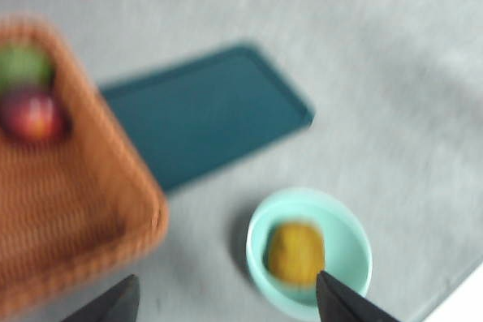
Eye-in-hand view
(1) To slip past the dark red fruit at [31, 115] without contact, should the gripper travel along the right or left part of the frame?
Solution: right
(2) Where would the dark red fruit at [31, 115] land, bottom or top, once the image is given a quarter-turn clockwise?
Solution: top
